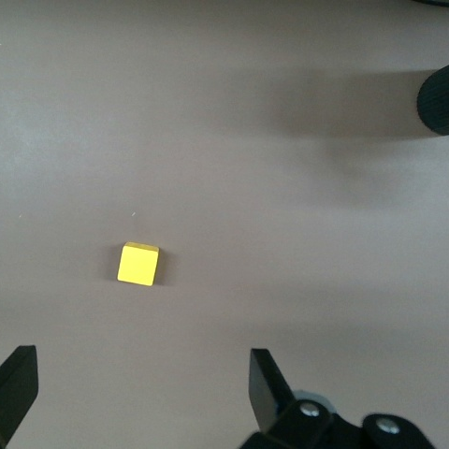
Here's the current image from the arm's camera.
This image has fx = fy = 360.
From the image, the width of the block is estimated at 48 millimetres.
